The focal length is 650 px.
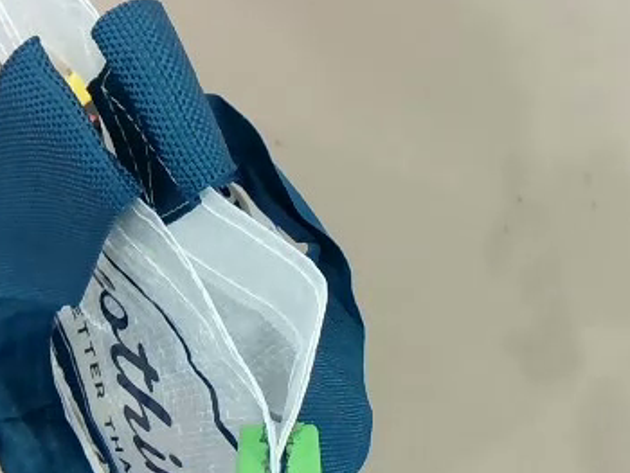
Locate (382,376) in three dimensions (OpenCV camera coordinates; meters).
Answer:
(0.046, 0.094, 0.428)

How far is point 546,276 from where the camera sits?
1.592ft

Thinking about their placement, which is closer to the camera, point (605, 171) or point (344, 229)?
point (344, 229)

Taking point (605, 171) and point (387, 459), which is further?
point (605, 171)

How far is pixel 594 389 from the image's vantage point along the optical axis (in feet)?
1.65

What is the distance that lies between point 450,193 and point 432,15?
0.434 ft

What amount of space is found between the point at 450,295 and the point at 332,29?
0.658ft

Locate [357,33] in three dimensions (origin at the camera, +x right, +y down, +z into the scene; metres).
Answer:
(0.030, -0.139, 0.433)

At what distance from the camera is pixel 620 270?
20.43 inches

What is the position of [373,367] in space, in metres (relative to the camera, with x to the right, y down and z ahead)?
(0.039, 0.087, 0.425)

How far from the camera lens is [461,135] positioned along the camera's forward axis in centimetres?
46.0

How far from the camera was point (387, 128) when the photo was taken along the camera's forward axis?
43.8 centimetres

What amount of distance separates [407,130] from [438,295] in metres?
0.12

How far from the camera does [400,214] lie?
0.44m

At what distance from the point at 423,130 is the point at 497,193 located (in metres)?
0.08

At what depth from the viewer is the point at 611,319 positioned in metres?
0.51

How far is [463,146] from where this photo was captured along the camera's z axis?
46.1 centimetres

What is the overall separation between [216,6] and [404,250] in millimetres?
203

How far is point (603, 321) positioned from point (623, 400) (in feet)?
0.26

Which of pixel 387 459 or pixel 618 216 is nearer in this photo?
pixel 387 459

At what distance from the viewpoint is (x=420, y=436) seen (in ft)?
1.44
